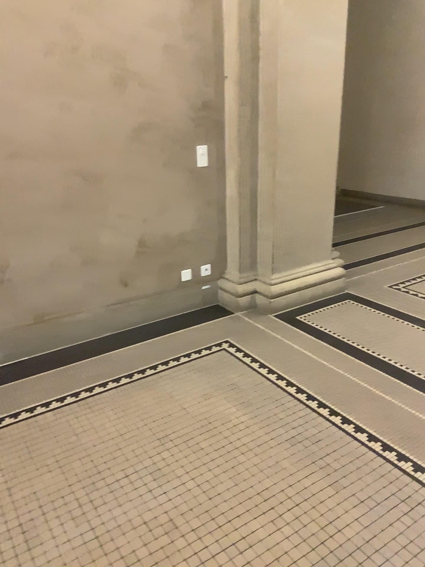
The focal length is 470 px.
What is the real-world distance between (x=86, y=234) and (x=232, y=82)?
145cm

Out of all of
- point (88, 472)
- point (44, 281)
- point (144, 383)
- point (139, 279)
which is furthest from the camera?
point (139, 279)

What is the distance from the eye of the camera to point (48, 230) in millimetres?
2914

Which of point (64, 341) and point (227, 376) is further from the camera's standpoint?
point (64, 341)

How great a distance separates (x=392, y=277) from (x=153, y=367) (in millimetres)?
2461

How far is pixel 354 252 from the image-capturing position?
487 centimetres

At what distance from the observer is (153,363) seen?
291 centimetres

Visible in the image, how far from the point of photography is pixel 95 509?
1.85 metres

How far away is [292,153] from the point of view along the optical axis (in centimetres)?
339

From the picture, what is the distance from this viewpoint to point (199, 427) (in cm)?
230

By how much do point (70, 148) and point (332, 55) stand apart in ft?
6.37

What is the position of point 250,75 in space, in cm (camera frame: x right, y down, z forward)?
(26, -138, 321)

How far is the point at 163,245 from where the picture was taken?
11.2 ft

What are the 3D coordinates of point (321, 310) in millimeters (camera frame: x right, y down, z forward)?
(833, 250, 3580)

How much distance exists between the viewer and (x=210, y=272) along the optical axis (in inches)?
146

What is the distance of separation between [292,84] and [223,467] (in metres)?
2.50

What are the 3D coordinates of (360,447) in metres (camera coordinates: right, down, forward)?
(0.68, 0.77, 2.13)

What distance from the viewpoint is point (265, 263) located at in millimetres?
3549

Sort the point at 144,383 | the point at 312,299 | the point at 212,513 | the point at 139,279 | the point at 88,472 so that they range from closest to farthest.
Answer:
the point at 212,513
the point at 88,472
the point at 144,383
the point at 139,279
the point at 312,299

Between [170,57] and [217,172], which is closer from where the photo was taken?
[170,57]

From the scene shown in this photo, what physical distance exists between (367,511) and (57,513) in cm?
120

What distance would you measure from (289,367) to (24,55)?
7.61 ft

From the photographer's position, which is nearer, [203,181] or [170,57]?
[170,57]
